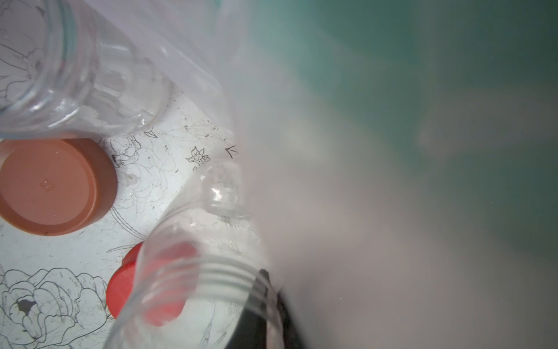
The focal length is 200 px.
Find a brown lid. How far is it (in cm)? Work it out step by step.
Pixel: (57, 175)
Edge pixels: (57, 139), (59, 234)
Span in the image = sqrt((59 - 57)**2 + (234 - 139)**2) = 95 px
True span ~ 7.4 cm
Distance = focal length * true span / span in the image = 200 * 7.4 / 95 = 15.6 cm
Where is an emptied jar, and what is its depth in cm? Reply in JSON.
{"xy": [82, 86], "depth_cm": 8.6}
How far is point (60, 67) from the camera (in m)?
0.079
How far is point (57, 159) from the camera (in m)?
0.156
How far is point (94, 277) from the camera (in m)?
0.192
